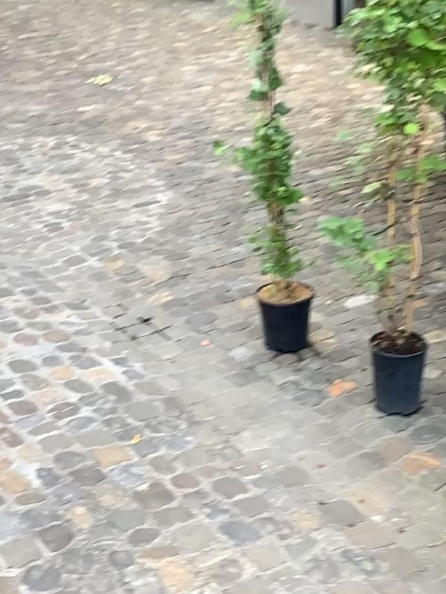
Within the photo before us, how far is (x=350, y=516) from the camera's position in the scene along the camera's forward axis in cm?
269

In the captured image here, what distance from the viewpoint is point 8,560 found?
2.52 m

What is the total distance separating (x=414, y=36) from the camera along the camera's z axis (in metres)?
2.82

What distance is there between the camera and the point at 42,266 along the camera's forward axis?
14.5ft

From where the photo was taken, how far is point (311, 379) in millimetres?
3420

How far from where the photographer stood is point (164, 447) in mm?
3017

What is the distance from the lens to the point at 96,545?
257cm

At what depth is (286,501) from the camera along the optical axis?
9.04 feet

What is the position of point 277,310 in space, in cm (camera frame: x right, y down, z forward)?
(18, 5, 346)

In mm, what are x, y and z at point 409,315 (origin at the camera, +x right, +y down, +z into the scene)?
(697, 70, 3851)

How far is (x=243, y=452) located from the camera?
9.83ft
